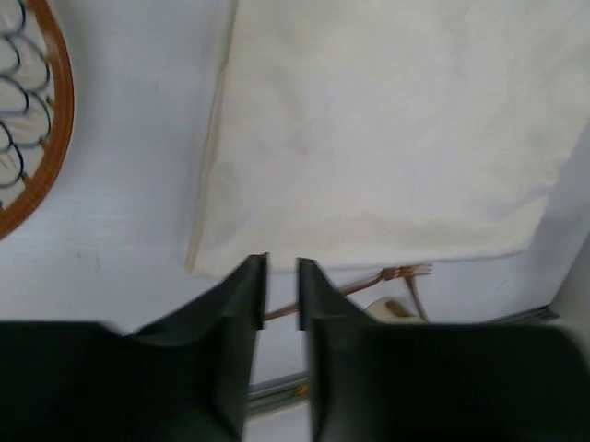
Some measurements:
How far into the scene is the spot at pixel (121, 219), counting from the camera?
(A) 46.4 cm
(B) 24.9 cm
(B) 24.9 cm
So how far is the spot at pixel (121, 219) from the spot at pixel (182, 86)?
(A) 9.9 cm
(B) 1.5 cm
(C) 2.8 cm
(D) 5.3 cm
(A) 9.9 cm
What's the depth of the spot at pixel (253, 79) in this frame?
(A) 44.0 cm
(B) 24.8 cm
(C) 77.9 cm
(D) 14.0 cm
(B) 24.8 cm
